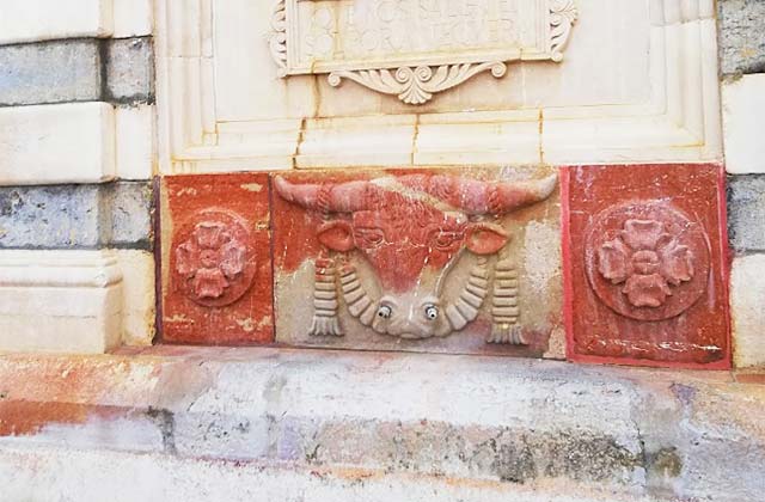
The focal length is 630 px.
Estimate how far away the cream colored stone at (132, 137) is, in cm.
304.1
